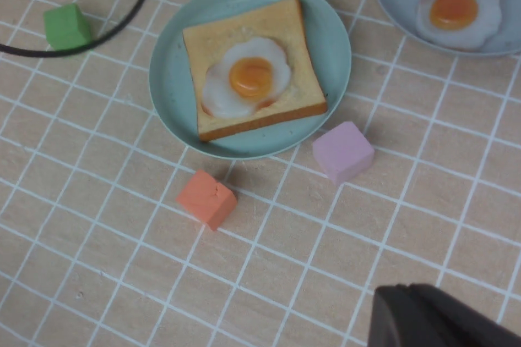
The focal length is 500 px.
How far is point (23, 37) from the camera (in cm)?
56.3
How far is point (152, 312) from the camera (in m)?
0.44
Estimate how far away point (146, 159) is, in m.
0.49
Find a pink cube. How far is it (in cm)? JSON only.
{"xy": [342, 148], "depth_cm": 40.9}
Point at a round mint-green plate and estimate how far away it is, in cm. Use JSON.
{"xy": [261, 142], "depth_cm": 46.1}
